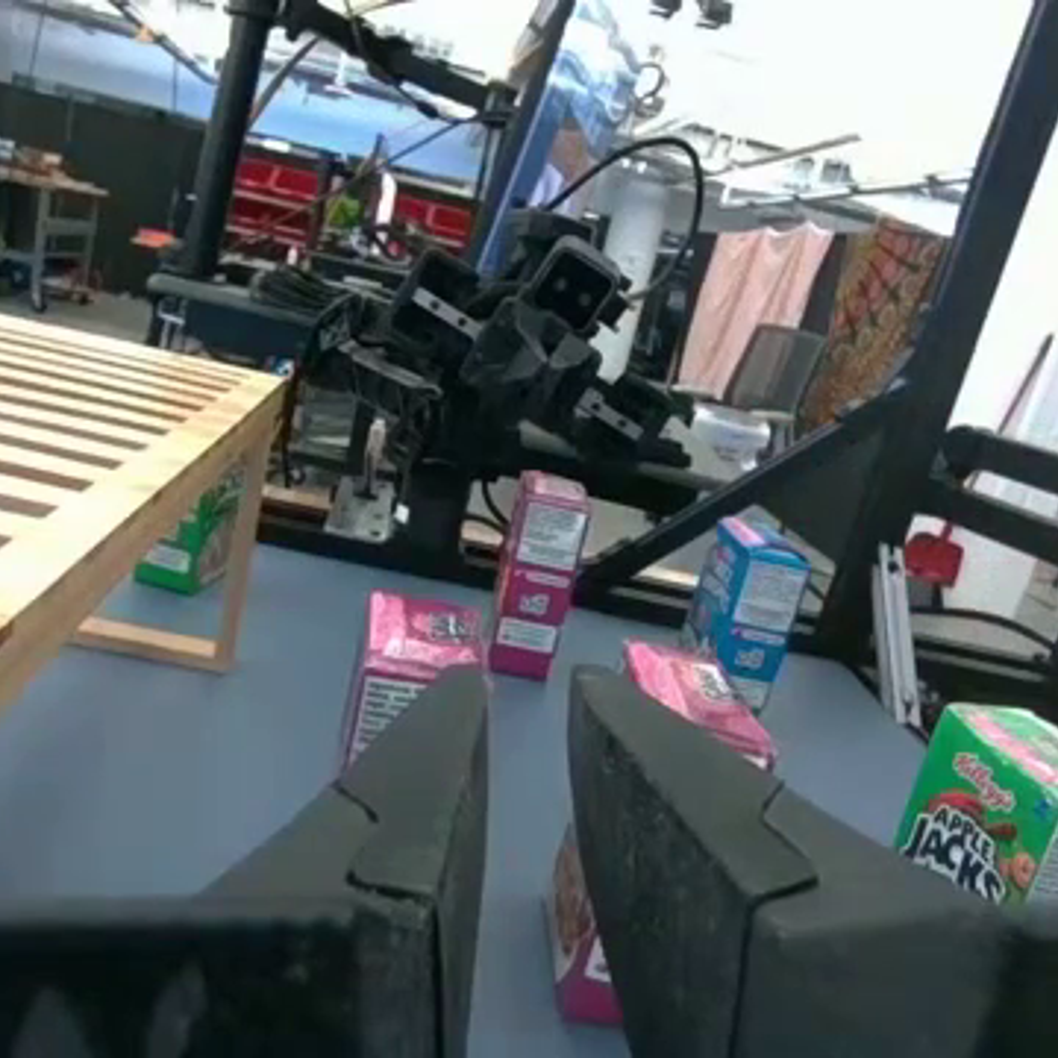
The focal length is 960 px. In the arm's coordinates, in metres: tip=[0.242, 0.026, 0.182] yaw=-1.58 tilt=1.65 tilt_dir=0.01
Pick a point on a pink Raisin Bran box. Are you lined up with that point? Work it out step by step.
Pink Raisin Bran box: pixel (680, 677)
Going straight down, the gripper lands at: (470, 933)
Offset right in the image ≈ 0.092 m
Offset up in the image ≈ 0.216 m
Image right, in the arm's axes = (cos(yaw), sin(yaw)) = (cos(-1.58), sin(-1.58)) = (-0.009, -1.000)
Image up, in the arm's axes = (-sin(yaw), cos(yaw)) = (1.000, -0.009)
Move = offset right × image right + offset up × image up = 0.092 × (-0.009, -1.000) + 0.216 × (1.000, -0.009) = (0.215, -0.094) m
Goal = tip + move = (0.242, 0.026) + (0.215, -0.094) = (0.457, -0.068) m
Length of the move = √(0.215² + (-0.094)²) = 0.235 m
Lined up (within 0.02 m)? 0.235 ≥ 0.02, so no
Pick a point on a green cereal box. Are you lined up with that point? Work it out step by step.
Green cereal box: pixel (1027, 824)
Going straight down, the gripper lands at: (470, 933)
Offset right in the image ≈ 0.223 m
Offset up in the image ≈ 0.197 m
Image right, in the arm's axes = (cos(yaw), sin(yaw)) = (cos(-1.58), sin(-1.58)) = (-0.009, -1.000)
Image up, in the arm's axes = (-sin(yaw), cos(yaw)) = (1.000, -0.009)
Move = offset right × image right + offset up × image up = 0.223 × (-0.009, -1.000) + 0.197 × (1.000, -0.009) = (0.195, -0.225) m
Goal = tip + move = (0.242, 0.026) + (0.195, -0.225) = (0.437, -0.199) m
Length of the move = √(0.195² + (-0.225)²) = 0.298 m
Lined up (within 0.02 m)? 0.298 ≥ 0.02, so no
